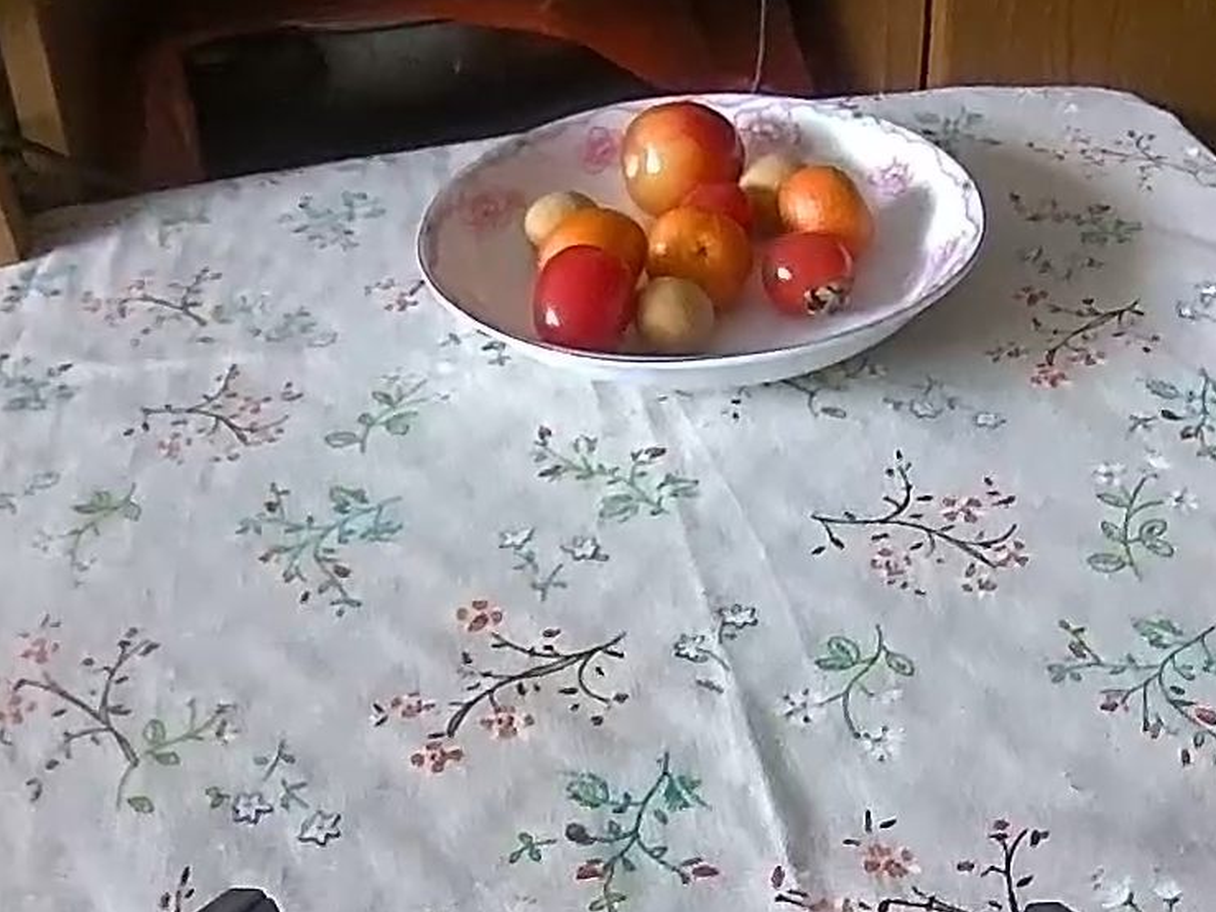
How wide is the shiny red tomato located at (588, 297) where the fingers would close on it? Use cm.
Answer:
approximately 2.8 centimeters
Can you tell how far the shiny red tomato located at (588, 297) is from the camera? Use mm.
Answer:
approximately 336 millimeters
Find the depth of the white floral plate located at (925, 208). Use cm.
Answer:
approximately 38.4 centimeters
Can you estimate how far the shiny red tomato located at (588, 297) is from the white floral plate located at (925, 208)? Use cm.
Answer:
approximately 12.7 centimeters
